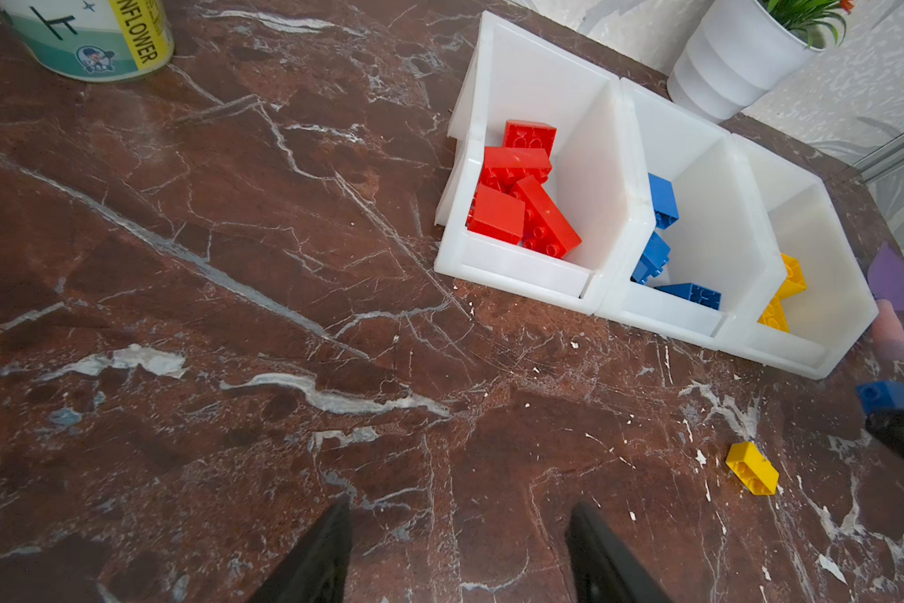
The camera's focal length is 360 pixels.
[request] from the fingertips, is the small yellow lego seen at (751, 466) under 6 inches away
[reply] No
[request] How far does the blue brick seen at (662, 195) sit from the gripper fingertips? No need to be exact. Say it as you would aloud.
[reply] Twelve inches
